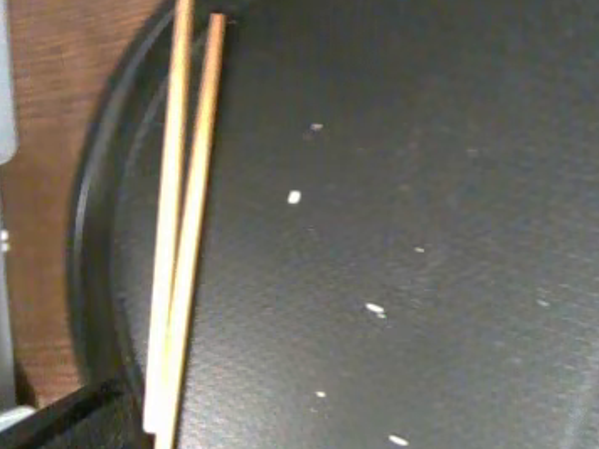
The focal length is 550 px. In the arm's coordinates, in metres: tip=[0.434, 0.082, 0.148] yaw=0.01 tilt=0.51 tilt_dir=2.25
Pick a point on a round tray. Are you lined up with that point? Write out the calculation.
Round tray: at (542, 216)
Spot straight below the gripper: (493, 279)
Error right in the image ≈ 0.019 m
Error up in the image ≈ 0.028 m
Image right, in the arm's axes = (cos(yaw), sin(yaw)) = (cos(0.01), sin(0.01)) = (1.000, 0.010)
Image up, in the arm's axes = (-sin(yaw), cos(yaw)) = (-0.010, 1.000)
Move = error right × image right + error up × image up = 0.019 × (1.000, 0.010) + 0.028 × (-0.010, 1.000) = (0.019, 0.028) m
Goal = tip + move = (0.434, 0.082) + (0.019, 0.028) = (0.453, 0.110) m
Length of the move = √(0.019² + 0.028²) = 0.034 m
Lined up (within 0.02 m)? 0.034 ≥ 0.02, so no
